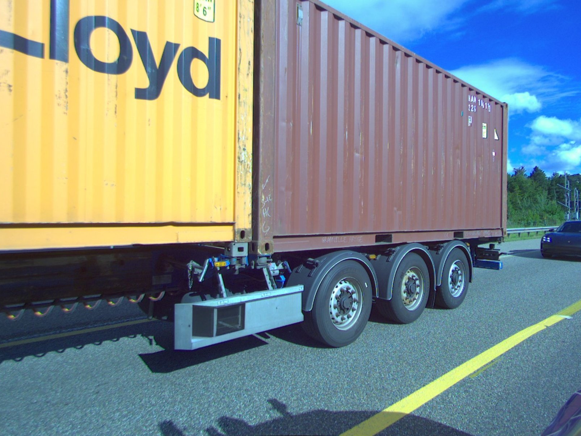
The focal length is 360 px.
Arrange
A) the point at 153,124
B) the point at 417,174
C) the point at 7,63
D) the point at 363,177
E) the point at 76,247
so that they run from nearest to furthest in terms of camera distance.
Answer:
the point at 7,63 < the point at 76,247 < the point at 153,124 < the point at 363,177 < the point at 417,174

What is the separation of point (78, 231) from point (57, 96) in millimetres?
854

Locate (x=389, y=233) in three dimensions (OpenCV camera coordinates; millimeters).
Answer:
(1341, 204, 4833)

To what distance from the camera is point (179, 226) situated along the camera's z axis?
288cm

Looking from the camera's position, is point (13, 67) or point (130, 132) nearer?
point (13, 67)

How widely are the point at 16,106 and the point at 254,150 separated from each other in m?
1.87

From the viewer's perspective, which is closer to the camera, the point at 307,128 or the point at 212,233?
the point at 212,233

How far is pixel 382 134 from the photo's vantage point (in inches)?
178

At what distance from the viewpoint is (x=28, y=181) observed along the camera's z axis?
7.33ft

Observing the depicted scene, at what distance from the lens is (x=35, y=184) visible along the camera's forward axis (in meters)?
2.27

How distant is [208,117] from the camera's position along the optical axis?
3.02m

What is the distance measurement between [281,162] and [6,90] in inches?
83.5

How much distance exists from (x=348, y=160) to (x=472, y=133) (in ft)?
10.8

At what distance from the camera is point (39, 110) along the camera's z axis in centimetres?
228

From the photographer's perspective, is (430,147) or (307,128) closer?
(307,128)

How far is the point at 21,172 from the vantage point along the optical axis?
2198mm

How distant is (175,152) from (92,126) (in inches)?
23.4

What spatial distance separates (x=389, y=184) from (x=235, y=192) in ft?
7.40

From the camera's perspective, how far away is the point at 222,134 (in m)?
3.07

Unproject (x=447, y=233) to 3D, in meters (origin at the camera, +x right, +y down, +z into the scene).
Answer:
(2.47, 0.23, 5.64)

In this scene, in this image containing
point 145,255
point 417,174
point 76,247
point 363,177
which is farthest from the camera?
point 417,174

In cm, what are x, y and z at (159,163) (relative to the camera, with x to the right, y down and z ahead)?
(-99, -40, 276)

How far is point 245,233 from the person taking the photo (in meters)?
3.20
